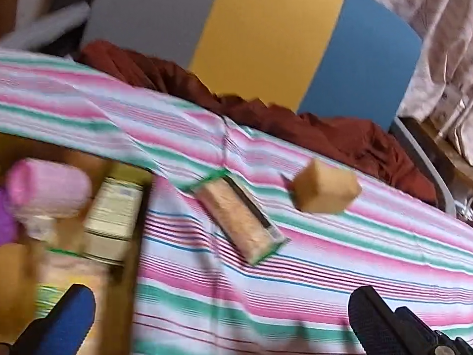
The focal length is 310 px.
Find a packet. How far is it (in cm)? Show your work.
Pixel: (241, 221)
Edges: (209, 178), (269, 255)
Apparent size = sqrt((269 - 209)^2 + (255 - 178)^2) = 98 px
Real size ≈ 9.7 cm
Distance = focal length * real size / apparent size = 310 * 9.7 / 98 = 30.7 cm
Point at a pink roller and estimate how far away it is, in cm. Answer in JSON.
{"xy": [50, 188], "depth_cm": 20.4}
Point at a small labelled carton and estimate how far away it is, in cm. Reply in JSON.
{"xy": [115, 218], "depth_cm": 21.3}
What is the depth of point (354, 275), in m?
0.322
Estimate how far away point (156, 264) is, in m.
0.247
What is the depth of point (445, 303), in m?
0.354
